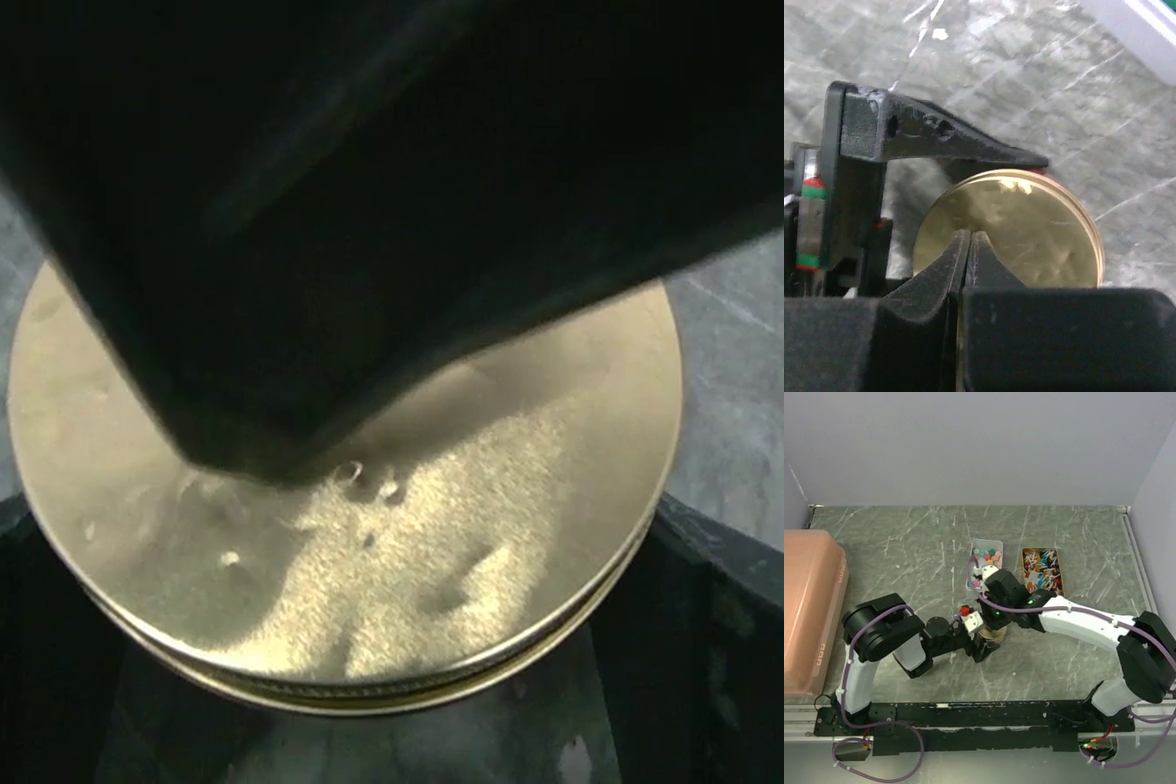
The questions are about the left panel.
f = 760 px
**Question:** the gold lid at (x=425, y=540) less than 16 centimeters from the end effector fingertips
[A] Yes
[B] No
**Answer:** [A] Yes

